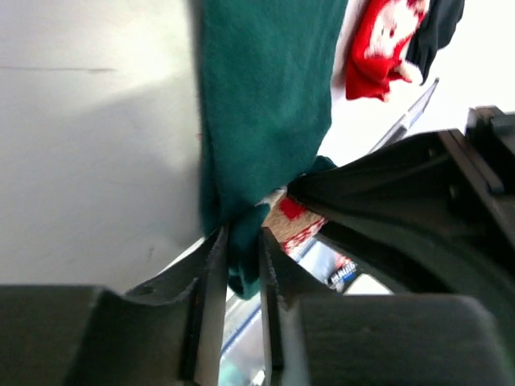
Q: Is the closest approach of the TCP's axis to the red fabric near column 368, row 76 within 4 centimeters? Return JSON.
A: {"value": false}
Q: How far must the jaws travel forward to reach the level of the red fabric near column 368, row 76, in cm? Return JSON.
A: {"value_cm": 9.1}
